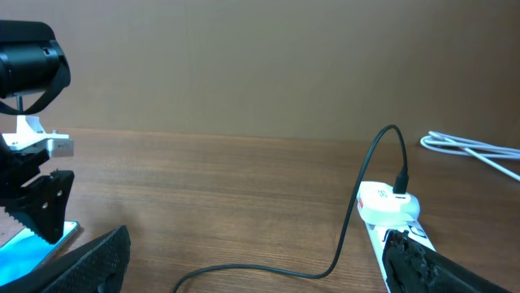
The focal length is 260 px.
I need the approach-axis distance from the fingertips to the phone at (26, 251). About 0.157 meters.
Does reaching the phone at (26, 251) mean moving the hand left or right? Left.
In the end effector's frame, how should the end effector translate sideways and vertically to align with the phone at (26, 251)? Left 0.276 meters, down 0.173 meters.
